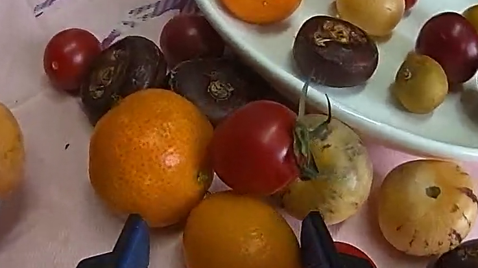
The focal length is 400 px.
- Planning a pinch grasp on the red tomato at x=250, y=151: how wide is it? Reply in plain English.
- Something like 2.6 cm.
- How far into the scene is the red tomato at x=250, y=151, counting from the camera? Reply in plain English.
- It's about 11.5 cm away.
